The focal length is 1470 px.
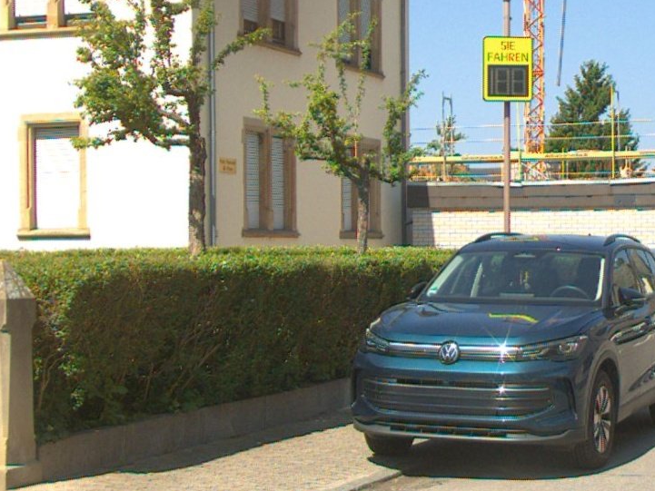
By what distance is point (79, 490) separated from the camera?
31.1 feet

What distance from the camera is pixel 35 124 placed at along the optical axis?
26.9 m

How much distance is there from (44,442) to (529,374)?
3.18m

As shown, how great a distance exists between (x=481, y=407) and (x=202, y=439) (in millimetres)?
2543

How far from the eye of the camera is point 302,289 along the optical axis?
12.5 metres

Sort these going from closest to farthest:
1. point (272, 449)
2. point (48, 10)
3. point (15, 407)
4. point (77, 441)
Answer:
point (15, 407) < point (77, 441) < point (272, 449) < point (48, 10)

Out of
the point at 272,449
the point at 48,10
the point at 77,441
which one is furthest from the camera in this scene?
the point at 48,10

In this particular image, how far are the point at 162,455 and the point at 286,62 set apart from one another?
18417mm

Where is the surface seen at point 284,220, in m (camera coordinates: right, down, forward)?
(-0.81, -0.45, 28.88)

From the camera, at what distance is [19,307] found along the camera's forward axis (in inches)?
371

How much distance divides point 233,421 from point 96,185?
49.1 feet

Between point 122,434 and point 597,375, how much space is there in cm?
333

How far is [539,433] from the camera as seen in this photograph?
10.00 metres

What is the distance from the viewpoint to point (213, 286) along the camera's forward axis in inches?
444

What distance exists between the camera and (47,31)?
26.7 metres

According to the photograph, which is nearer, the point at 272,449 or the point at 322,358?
the point at 272,449

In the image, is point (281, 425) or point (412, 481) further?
point (281, 425)

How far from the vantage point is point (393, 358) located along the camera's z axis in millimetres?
10397

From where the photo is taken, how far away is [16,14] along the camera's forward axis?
27152 millimetres

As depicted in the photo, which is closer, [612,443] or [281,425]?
[612,443]

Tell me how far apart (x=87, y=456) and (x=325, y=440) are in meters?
2.43

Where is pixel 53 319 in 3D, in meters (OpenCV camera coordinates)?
(-1.73, 0.45, 9.65)

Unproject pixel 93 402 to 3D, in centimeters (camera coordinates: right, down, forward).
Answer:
(-161, 104, 1046)
